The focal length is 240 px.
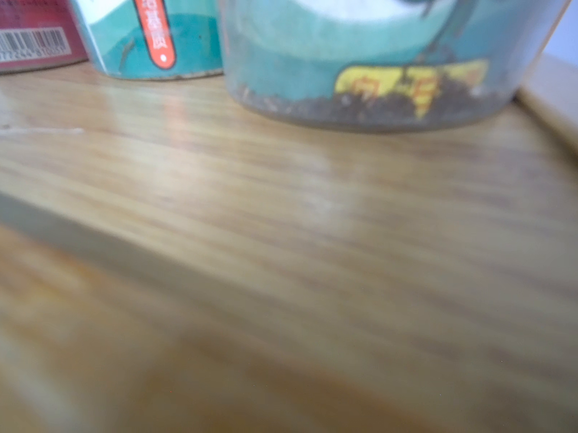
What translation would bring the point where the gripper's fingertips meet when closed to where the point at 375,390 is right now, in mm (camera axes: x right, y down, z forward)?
(16, -36, -76)

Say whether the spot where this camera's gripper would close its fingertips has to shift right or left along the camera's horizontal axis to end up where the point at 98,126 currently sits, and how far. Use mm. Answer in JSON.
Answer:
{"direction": "left", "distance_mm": 36}

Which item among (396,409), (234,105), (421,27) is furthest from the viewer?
(234,105)

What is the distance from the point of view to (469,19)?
0.042 meters

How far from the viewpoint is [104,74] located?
0.299ft

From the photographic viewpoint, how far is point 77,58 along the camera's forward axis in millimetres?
111

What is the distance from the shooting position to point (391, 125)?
0.170 ft

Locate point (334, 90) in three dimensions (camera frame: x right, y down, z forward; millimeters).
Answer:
(9, -24, 50)

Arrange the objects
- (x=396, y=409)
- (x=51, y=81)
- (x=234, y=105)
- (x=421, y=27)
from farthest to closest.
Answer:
(x=51, y=81)
(x=234, y=105)
(x=421, y=27)
(x=396, y=409)

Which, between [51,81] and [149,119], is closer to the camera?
[149,119]

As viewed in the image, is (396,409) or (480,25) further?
(480,25)

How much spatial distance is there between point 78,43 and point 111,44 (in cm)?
5.7

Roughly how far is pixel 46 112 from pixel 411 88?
9.0cm

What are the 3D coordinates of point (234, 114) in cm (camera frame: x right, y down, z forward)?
(-1.4, -2.4, 6.0)

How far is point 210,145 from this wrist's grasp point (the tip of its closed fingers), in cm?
7.8

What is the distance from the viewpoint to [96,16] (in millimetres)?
76

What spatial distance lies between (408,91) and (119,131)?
62mm

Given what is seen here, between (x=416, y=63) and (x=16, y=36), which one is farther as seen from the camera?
(x=16, y=36)

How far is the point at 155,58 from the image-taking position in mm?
83

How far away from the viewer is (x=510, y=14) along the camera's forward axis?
4.4cm

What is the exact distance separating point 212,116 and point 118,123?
0.076ft

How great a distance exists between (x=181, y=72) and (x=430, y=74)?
0.081 m

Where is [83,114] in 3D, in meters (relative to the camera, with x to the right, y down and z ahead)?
(-0.055, -0.025, 0.059)

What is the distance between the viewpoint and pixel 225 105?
64 millimetres

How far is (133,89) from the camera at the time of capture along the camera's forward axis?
0.256 ft
